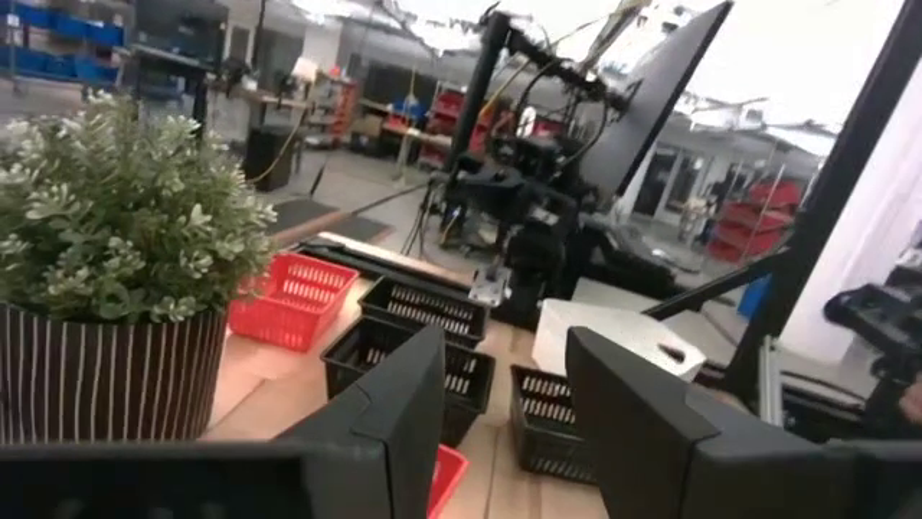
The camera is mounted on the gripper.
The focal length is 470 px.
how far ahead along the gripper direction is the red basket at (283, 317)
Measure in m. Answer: Around 0.319 metres to go.
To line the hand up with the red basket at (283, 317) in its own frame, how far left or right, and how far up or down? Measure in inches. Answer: You'd move 7.6 inches left and 6.0 inches down.
